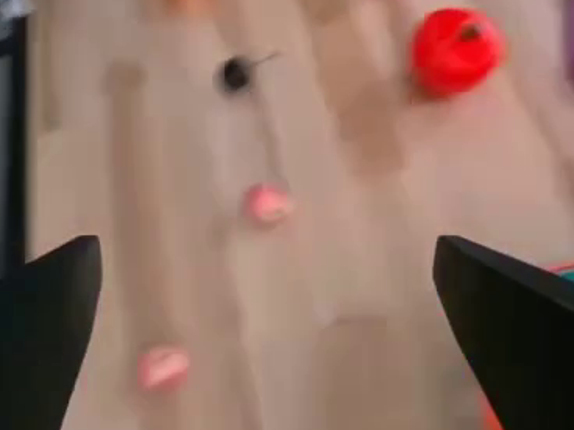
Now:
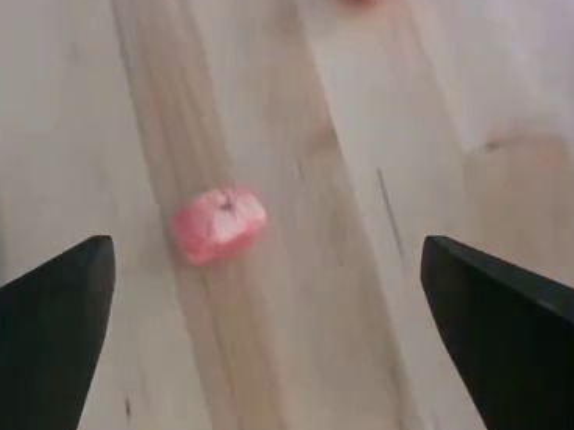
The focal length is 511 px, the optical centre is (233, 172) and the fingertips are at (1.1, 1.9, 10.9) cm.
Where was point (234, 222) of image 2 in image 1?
[163, 370]
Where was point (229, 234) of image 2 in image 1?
[159, 377]
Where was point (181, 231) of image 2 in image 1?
[134, 373]
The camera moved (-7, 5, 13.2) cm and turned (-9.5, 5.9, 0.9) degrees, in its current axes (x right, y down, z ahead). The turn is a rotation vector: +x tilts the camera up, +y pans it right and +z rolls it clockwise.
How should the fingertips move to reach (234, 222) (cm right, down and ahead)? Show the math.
Match in image 1: (163, 370)
Lens distortion: small
Corrected for the turn = (163, 370) rotated by (9.5, -5.9, -0.9) degrees = (116, 282)
Parallax in x = 116 - 234 = -118 px
Pixels from centre = 116 - 233 = -117 px
Depth = (focal length * move right - pixels from centre * move ahead) / parallax = (511 * (-7) - (-117) * 13.2) / (-118) = (-3577 - (-1544.4)) / (-118) = -2032.6 / (-118) = 17.2 cm
Right of the camera = (x - centre x) * depth / focal length = (234 - 233) * 17.2 / 511 = 0.0 cm
Down from the camera = (y - centre y) * depth / focal length = (222 - 172) * 17.2 / 511 = 1.7 cm
Offset = (right, down, depth) - fingertips = (0.0, 1.7, 17.2) - (1.1, 1.9, 10.9) = (-1.1, -0.2, 6.3) cm
Between the fingers? no
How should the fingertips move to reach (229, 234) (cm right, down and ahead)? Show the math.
Match in image 1: (159, 377)
Lens distortion: small
Corrected for the turn = (159, 377) rotated by (9.5, -5.9, -0.9) degrees = (112, 288)
Parallax in x = 112 - 229 = -117 px
Pixels from centre = 112 - 233 = -121 px
Depth = (focal length * move right - pixels from centre * move ahead) / parallax = (511 * (-7) - (-121) * 13.2) / (-117) = (-3577 - (-1597.2)) / (-117) = -1979.8 / (-117) = 16.9 cm
Right of the camera = (x - centre x) * depth / focal length = (229 - 233) * 16.9 / 511 = -0.1 cm
Down from the camera = (y - centre y) * depth / focal length = (234 - 172) * 16.9 / 511 = 2.1 cm
Offset = (right, down, depth) - fingertips = (-0.1, 2.1, 16.9) - (1.1, 1.9, 10.9) = (-1.2, 0.2, 6.0) cm
Between the fingers? no
